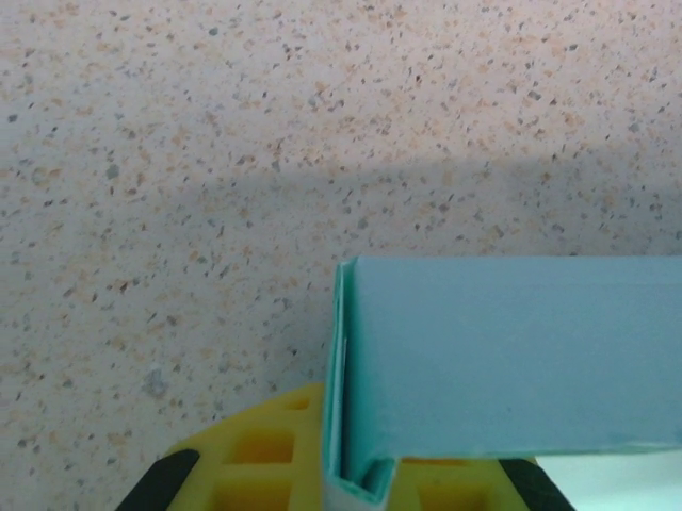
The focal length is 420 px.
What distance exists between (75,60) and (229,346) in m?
0.12

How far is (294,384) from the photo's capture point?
130mm

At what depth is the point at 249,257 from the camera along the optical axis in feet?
0.45

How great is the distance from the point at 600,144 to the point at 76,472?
207 mm

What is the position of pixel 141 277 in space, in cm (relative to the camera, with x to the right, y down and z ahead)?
(-6.4, 0.7, 13.2)

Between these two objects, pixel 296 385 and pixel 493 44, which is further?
pixel 493 44

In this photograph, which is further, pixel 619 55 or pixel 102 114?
pixel 619 55

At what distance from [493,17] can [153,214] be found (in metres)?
0.15

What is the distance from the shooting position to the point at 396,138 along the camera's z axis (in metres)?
0.15

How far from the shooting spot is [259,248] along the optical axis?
0.450 feet

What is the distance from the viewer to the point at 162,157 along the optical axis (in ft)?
0.46

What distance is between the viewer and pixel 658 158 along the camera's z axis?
15.5 cm

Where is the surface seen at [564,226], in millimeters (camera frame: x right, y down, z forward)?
(79, -10, 147)

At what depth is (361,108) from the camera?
0.490 feet

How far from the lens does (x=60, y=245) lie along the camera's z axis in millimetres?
132

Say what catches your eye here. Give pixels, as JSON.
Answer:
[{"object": "box", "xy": [512, 351]}]

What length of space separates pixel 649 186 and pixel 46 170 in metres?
0.21
